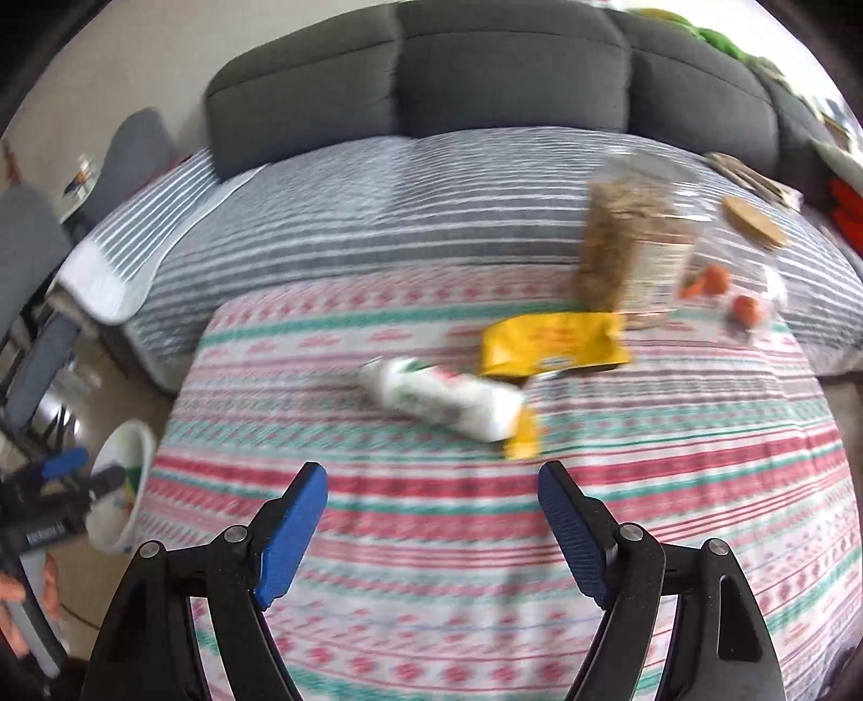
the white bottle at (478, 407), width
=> ~3.8 centimetres.
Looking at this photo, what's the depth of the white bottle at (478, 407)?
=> ~20.5 centimetres.
